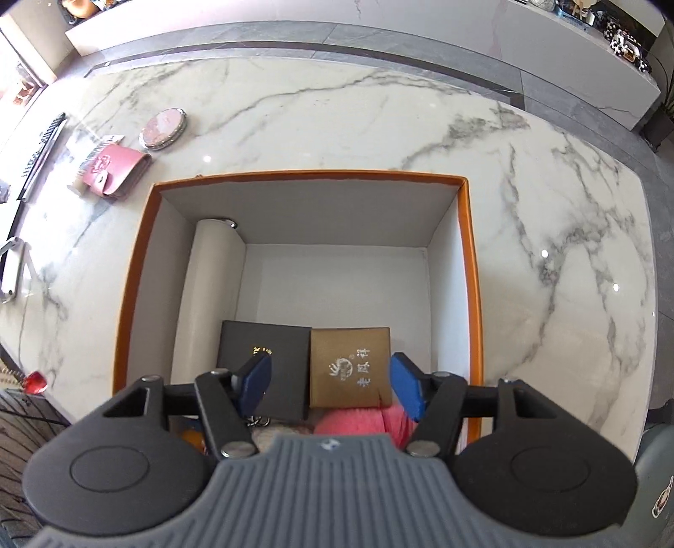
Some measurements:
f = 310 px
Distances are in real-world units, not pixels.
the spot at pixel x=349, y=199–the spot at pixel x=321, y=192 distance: 2.1 centimeters.
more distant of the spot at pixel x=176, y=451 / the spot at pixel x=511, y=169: The spot at pixel x=511, y=169.
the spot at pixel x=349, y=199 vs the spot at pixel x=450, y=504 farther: The spot at pixel x=349, y=199.
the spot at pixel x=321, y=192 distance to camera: 21.0 centimeters.
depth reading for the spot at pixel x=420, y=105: 33.2 centimeters.
